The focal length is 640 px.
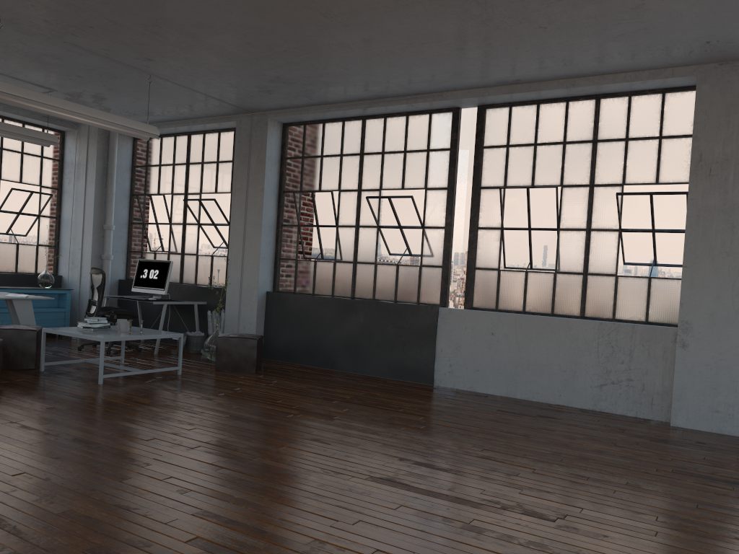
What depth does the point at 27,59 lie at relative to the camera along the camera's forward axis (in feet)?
22.4

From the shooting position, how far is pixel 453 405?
6.16 meters

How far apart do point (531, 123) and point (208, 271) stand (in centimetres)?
499

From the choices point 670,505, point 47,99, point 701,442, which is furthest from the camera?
point 47,99

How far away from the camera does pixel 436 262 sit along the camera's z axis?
24.3 feet

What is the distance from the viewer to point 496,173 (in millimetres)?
7049

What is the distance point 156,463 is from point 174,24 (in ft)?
12.6

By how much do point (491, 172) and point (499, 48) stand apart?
5.44 feet

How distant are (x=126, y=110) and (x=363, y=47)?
14.5 feet

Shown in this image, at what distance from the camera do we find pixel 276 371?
752 centimetres

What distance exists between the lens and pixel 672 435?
543 centimetres

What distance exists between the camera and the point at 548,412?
20.0 feet

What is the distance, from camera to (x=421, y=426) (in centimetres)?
514

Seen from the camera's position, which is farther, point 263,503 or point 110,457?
point 110,457

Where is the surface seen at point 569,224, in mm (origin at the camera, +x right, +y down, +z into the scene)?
(2074, -727, 6625)

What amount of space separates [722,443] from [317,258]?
5.13m

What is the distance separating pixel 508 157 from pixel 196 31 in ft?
11.2

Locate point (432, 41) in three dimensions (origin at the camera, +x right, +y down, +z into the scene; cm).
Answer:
(55, -221, 558)

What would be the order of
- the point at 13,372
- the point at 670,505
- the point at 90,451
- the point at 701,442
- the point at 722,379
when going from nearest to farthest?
the point at 670,505
the point at 90,451
the point at 701,442
the point at 722,379
the point at 13,372

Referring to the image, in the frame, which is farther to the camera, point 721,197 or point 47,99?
point 47,99

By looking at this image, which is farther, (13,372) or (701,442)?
(13,372)

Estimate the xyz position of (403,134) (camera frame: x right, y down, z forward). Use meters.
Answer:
(0.40, -1.92, 7.67)

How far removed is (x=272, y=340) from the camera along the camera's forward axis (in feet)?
27.8
